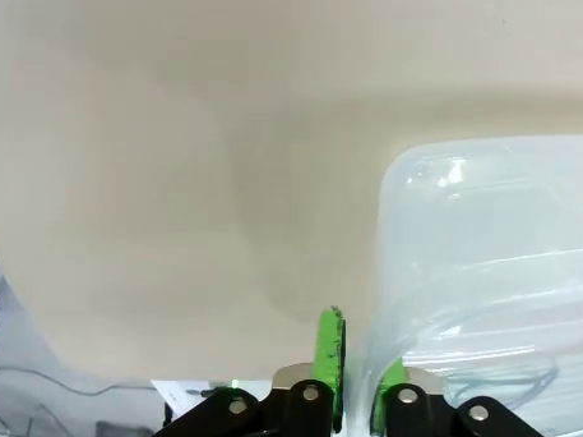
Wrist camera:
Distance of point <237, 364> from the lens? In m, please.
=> 0.286 m.
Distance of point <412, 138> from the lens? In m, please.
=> 0.182 m.
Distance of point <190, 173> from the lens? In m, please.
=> 0.194 m.
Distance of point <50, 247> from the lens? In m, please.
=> 0.224 m.
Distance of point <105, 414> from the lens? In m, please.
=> 2.112 m.
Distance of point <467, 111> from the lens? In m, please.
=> 0.173 m.
